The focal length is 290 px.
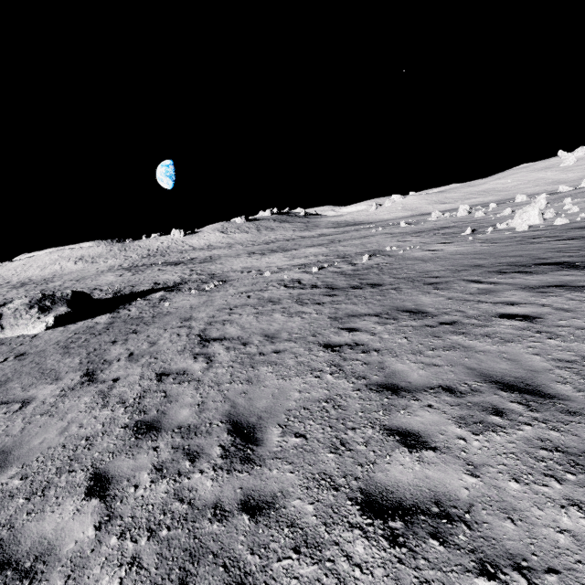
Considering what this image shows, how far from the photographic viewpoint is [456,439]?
356 centimetres

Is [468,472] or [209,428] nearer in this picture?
[468,472]

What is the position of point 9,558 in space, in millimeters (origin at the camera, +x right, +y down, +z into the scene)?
(-2990, 2807, 3092)

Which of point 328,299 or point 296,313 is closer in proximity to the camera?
point 296,313

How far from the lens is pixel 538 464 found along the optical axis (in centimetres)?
304

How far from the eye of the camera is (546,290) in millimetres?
7941

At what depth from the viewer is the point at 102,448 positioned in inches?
184

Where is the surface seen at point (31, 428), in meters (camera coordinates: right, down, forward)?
(-5.13, 2.67, 5.75)

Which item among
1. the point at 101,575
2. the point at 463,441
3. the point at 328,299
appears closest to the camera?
the point at 101,575

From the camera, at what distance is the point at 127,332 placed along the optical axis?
12.5m

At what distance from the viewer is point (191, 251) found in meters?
63.4

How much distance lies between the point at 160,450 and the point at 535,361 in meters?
6.12

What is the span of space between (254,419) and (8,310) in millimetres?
20170

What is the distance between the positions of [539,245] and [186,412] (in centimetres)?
1666

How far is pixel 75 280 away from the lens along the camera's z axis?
44.3 meters

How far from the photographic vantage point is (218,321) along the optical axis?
11133 mm

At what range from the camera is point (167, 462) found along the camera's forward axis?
4.07 metres

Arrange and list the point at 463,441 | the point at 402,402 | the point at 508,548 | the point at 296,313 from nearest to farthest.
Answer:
the point at 508,548, the point at 463,441, the point at 402,402, the point at 296,313

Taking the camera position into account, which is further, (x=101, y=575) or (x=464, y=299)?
(x=464, y=299)

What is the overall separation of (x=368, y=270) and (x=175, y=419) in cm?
1261

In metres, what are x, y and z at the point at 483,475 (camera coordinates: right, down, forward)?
(1.98, 1.90, 3.03)

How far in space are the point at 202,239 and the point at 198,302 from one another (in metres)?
65.5

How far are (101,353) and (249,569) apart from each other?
9.69 meters
